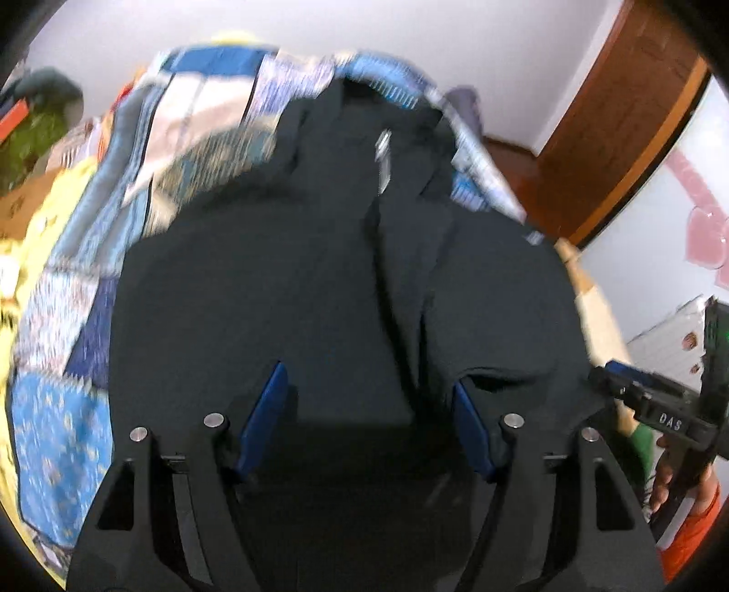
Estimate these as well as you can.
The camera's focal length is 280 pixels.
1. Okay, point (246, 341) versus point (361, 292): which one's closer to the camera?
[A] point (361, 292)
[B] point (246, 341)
B
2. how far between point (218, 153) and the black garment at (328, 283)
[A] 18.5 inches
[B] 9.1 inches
B
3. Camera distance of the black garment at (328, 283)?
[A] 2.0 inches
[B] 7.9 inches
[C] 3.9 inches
B
